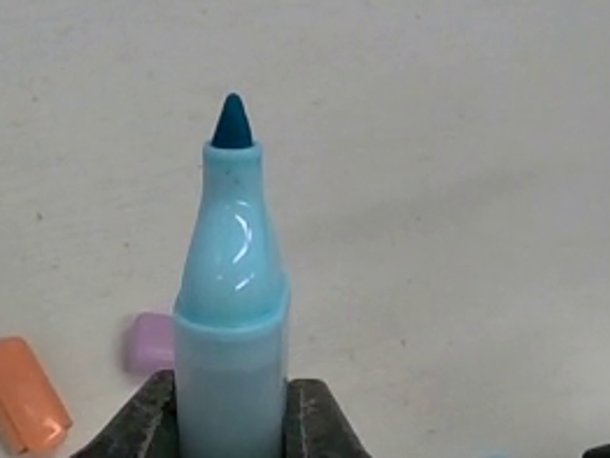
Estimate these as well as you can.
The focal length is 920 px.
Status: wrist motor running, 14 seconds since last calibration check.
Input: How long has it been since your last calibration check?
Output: It has been 14 seconds since my last calibration check.
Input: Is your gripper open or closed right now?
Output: Closed around an object
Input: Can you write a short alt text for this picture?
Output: A light blue marker with a dark teal tip stands upright between dark gripper fingers above a pale surface.
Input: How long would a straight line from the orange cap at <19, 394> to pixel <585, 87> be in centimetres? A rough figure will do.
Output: 31
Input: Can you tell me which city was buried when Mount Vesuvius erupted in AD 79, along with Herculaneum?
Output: Pompeii was buried by that eruption.
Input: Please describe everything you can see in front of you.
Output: I'm holding an uncapped light blue marker with its dark teal tip pointing up in the view. Behind it is a plain off-white surface with a few small specks, an orange plastic piece on the left and a purple one partly hidden by the marker. A bit of light blue and something black just show at the bottom edge towards the right.
